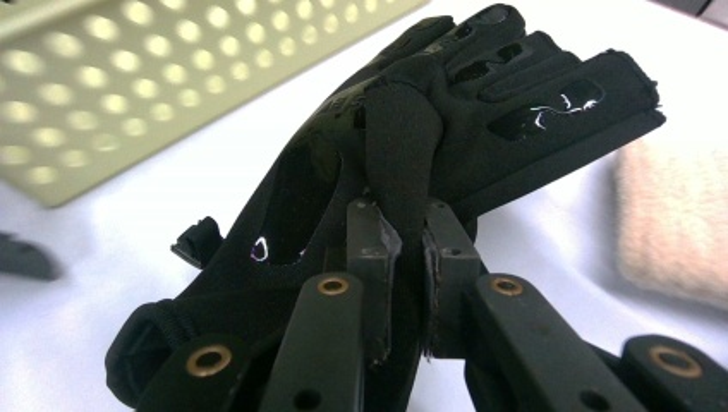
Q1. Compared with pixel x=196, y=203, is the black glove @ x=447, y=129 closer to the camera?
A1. Yes.

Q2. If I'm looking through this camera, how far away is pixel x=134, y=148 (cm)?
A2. 19.2 centimeters.

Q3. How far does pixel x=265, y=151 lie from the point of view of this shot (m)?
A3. 0.197 meters.

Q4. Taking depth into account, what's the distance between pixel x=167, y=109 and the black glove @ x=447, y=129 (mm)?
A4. 152 millimeters.

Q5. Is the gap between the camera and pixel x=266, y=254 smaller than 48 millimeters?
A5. No.

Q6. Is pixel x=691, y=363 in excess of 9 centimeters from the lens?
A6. No.

